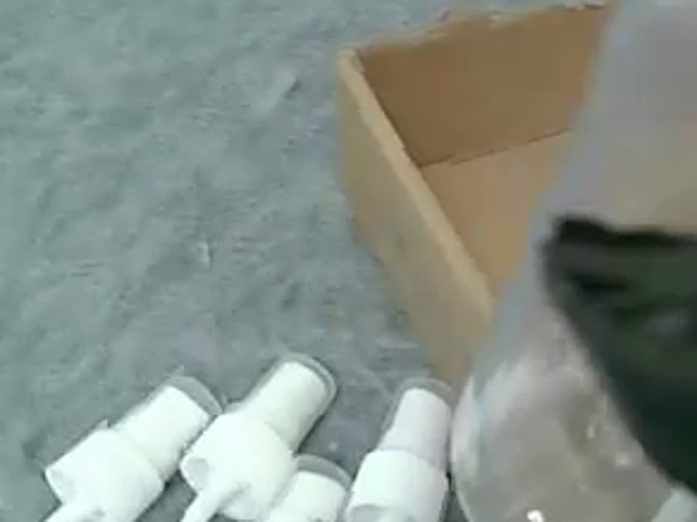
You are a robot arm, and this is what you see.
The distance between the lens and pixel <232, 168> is 30.7 cm.
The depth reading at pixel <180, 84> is 32.8 cm.
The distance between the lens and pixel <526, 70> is 29.5 cm.
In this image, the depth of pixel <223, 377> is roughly 26.7 cm.
